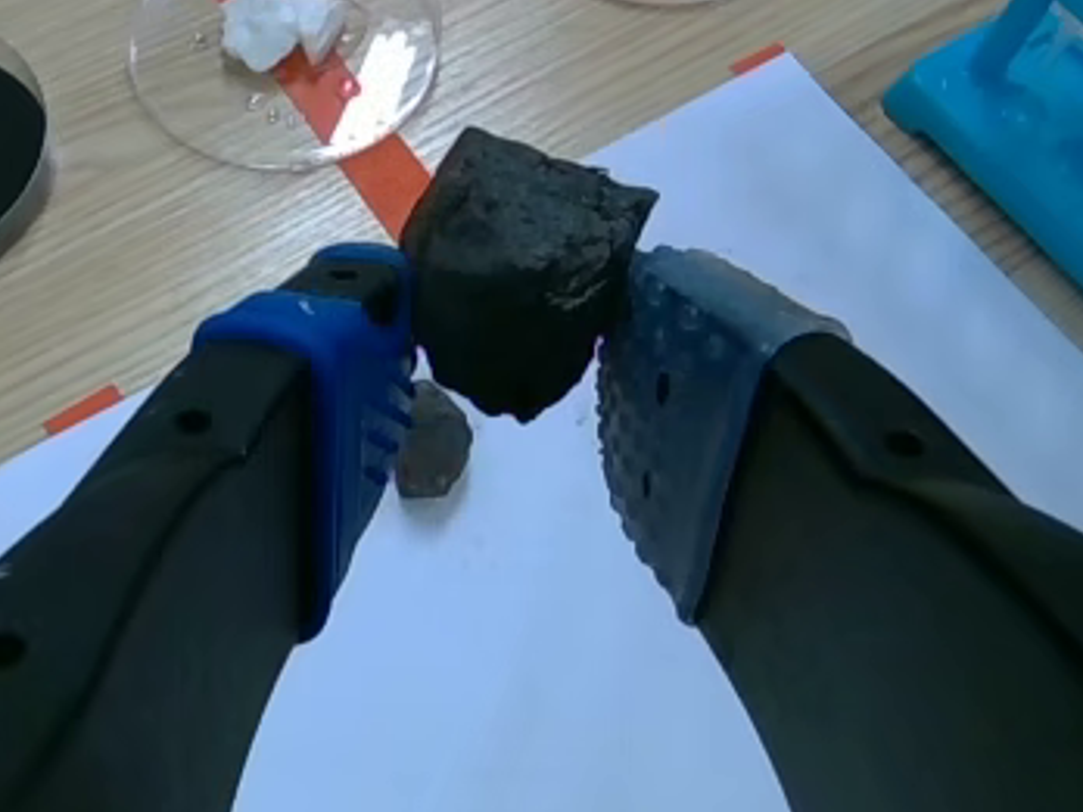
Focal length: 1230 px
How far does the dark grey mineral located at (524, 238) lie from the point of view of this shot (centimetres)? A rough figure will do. ~14 centimetres.
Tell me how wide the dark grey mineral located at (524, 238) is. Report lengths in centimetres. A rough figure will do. ~3 centimetres.
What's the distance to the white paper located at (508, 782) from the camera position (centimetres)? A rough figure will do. ~26 centimetres.
